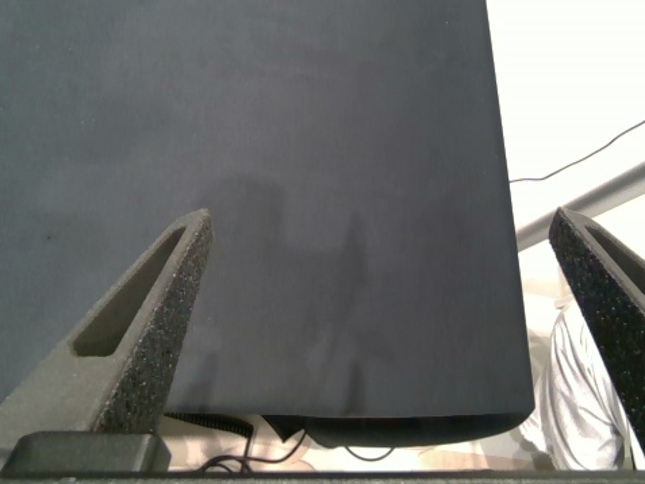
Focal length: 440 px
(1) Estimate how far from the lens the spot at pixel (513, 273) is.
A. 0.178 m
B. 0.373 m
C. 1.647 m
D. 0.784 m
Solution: B. 0.373 m
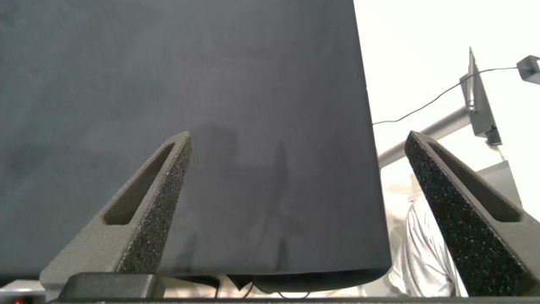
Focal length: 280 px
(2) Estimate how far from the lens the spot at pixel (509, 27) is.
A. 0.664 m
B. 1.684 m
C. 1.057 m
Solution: A. 0.664 m
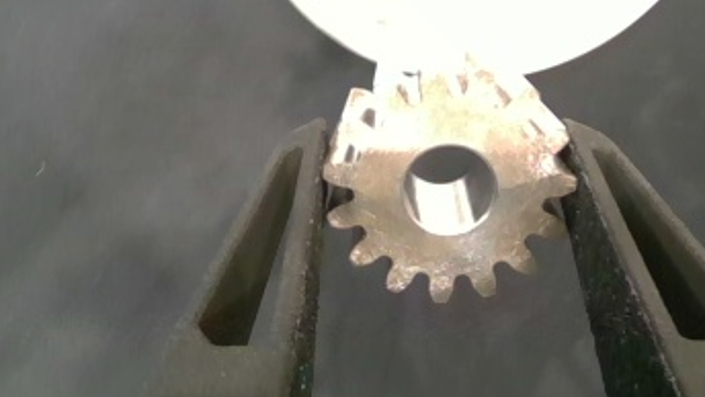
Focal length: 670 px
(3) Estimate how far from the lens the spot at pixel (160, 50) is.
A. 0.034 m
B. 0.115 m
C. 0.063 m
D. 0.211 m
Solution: D. 0.211 m
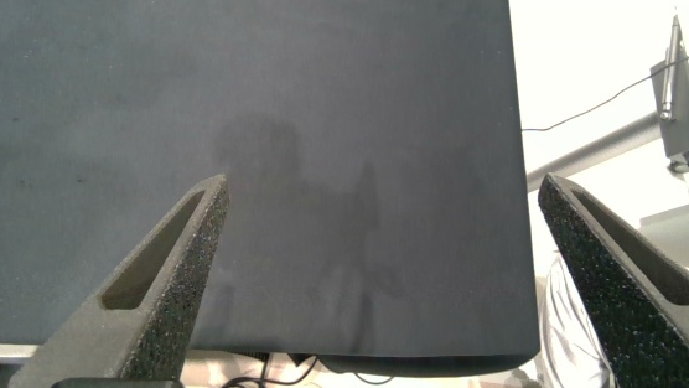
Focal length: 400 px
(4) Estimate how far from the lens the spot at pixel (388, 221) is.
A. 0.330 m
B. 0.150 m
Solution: A. 0.330 m
